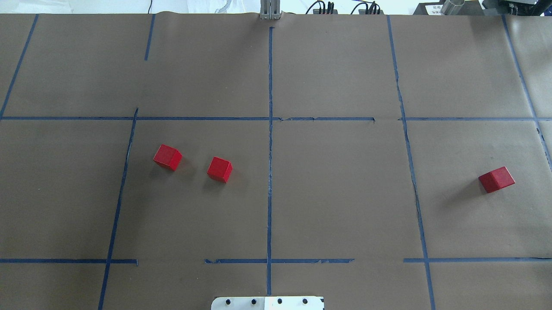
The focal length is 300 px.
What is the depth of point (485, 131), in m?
0.89
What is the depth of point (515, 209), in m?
0.82
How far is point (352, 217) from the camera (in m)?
0.80
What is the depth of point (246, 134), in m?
0.88
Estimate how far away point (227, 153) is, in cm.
85.7
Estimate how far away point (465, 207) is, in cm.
80.9
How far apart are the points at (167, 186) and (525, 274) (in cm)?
94.8
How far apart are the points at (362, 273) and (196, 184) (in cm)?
48.9
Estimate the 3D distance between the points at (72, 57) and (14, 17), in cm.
29.1
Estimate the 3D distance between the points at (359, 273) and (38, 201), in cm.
85.8
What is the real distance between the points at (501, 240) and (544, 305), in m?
0.17
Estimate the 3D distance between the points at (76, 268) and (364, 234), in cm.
72.3
